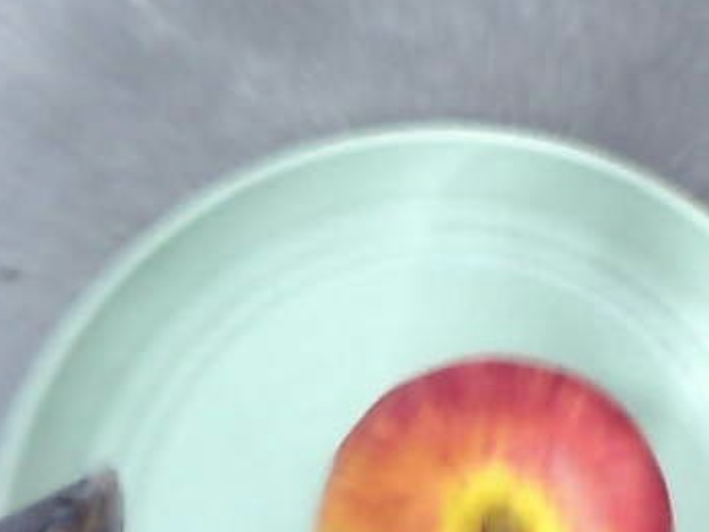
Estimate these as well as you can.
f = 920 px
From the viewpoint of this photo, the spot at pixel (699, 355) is 223 mm away.
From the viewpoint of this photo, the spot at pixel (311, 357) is 243 mm away.
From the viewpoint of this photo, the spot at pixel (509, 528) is 151 mm away.
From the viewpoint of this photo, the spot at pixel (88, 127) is 284 mm away.
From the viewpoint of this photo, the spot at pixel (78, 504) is 118 mm away.
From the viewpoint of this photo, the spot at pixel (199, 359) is 249 mm away.
